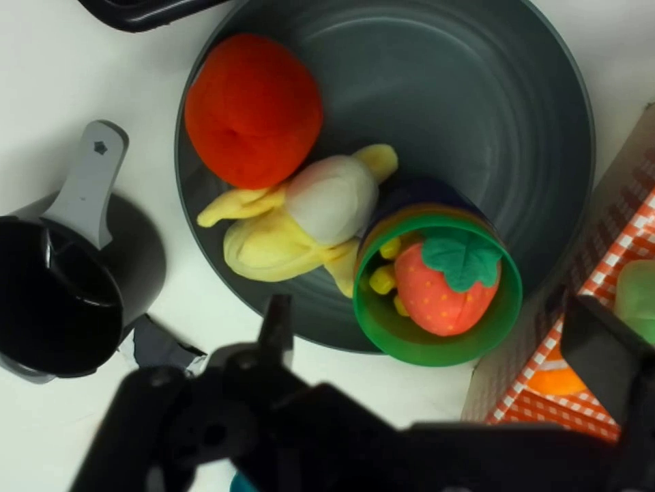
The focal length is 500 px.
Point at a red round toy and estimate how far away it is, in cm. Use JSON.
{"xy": [254, 113], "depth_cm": 25.2}
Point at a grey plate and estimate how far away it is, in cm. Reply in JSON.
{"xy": [435, 41], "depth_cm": 29.5}
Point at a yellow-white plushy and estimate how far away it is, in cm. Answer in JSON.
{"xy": [299, 219], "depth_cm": 28.2}
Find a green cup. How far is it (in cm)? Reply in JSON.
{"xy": [435, 350], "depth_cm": 25.7}
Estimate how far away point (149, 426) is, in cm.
9.3
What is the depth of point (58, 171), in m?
0.370
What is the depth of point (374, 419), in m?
0.090
